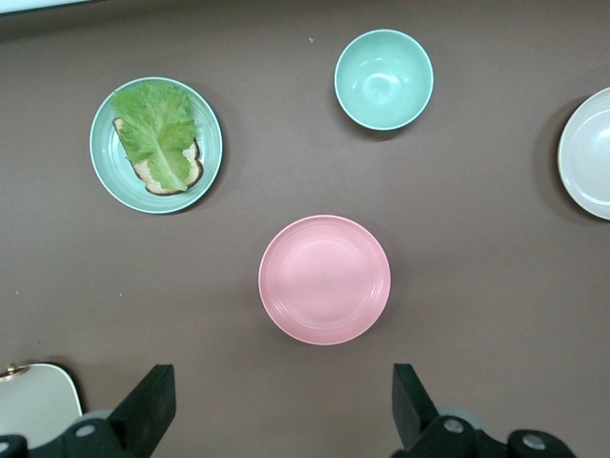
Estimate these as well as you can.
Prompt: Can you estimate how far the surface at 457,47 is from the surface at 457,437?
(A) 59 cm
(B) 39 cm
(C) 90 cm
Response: A

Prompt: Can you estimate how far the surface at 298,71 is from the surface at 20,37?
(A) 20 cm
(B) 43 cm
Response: B

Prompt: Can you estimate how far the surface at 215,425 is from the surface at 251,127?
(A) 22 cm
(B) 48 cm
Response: B

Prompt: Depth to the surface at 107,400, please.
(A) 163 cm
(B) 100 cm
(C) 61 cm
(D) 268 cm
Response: C

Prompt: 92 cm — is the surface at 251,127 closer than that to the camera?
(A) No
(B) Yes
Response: B

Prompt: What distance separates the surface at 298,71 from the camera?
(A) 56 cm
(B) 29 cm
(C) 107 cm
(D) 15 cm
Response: A

